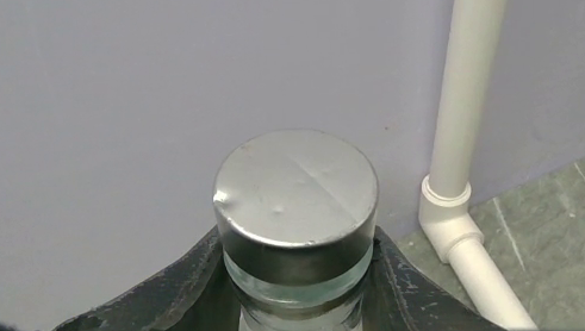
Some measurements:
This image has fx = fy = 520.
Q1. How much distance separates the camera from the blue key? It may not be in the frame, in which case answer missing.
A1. missing

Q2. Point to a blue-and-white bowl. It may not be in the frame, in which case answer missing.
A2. missing

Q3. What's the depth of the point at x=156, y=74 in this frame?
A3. About 23.6 centimeters from the camera.

